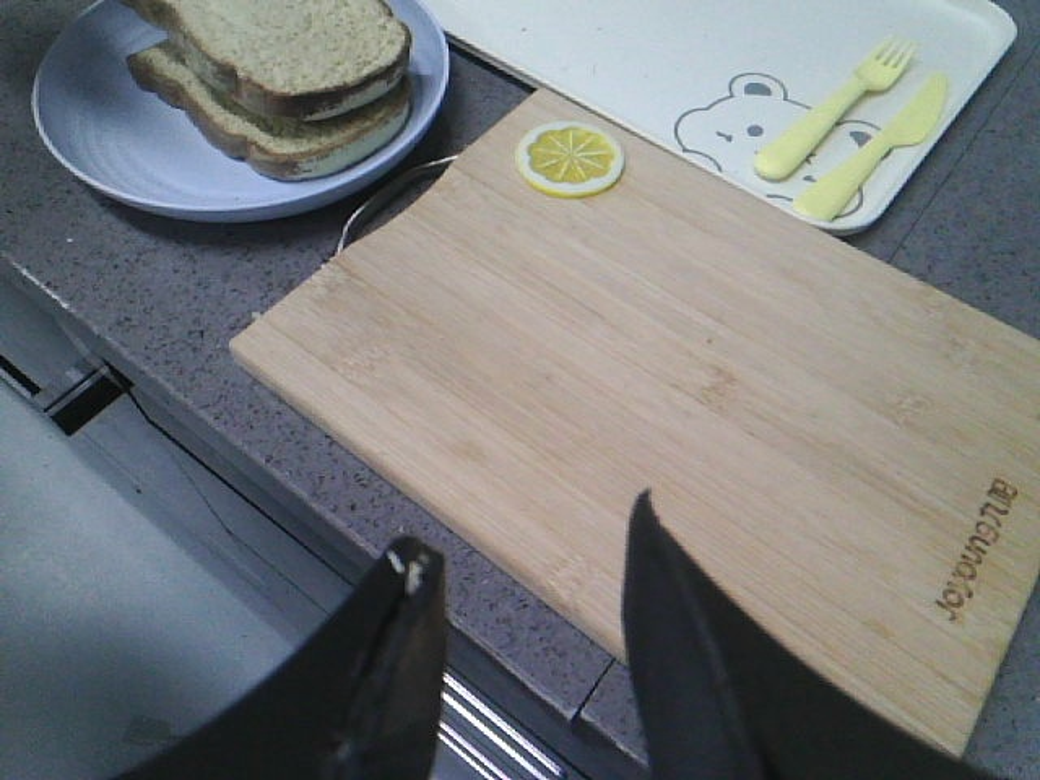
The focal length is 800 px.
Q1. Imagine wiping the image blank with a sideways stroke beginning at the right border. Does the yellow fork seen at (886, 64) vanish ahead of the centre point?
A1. yes

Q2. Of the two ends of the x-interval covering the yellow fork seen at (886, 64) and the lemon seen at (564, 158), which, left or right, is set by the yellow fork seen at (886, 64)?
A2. right

